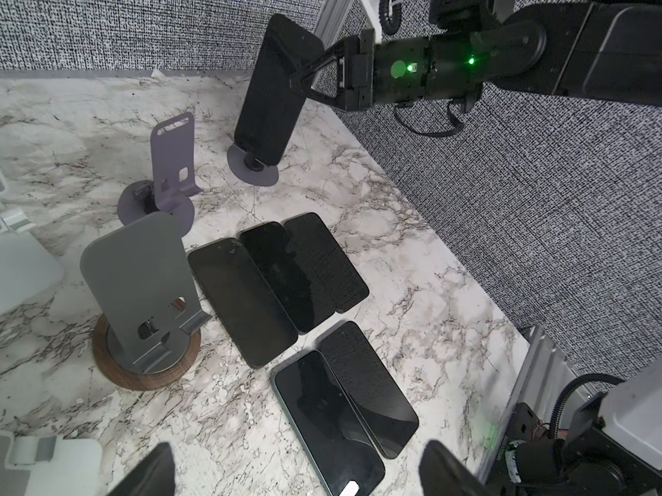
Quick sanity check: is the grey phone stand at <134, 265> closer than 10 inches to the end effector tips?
yep
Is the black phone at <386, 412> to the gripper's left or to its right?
right
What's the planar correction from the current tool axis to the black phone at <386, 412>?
4.4 inches to the right / 8.1 inches down
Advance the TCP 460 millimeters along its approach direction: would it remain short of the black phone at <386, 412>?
nope
